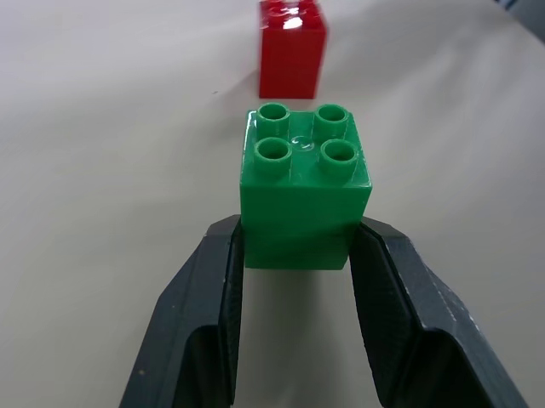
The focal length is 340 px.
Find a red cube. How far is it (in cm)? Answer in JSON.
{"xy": [291, 50], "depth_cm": 16.1}
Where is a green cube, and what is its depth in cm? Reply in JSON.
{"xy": [304, 183], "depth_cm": 8.3}
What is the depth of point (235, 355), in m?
0.071
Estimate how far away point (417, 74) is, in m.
0.193
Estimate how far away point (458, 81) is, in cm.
19.0
